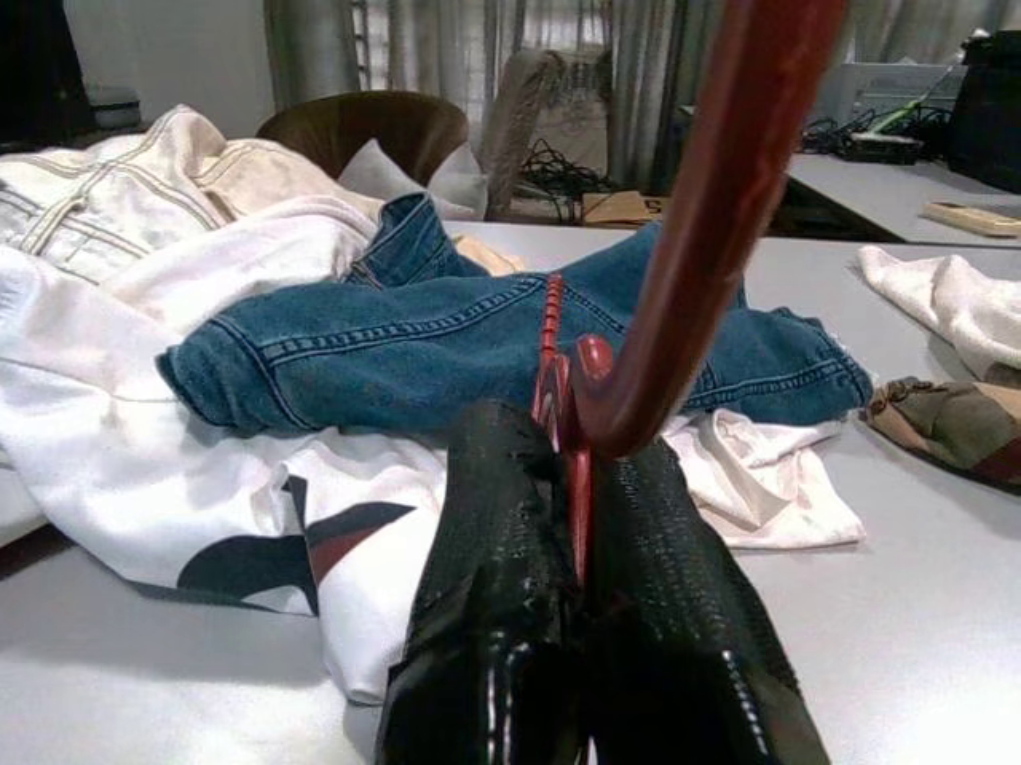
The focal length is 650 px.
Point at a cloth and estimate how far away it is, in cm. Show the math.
Position in the image: (962, 426)
Edge pixels: (940, 464), (955, 383)
Span in pixels = sqrt((955 - 940)**2 + (464 - 383)**2) = 82 px
Actual span ~ 4.7 cm
Distance from the camera = focal length * actual span / span in pixels = 650 * 4.7 / 82 = 37.3 cm
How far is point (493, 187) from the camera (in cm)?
138.5
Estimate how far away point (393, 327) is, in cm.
31.4
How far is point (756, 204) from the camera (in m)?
0.056
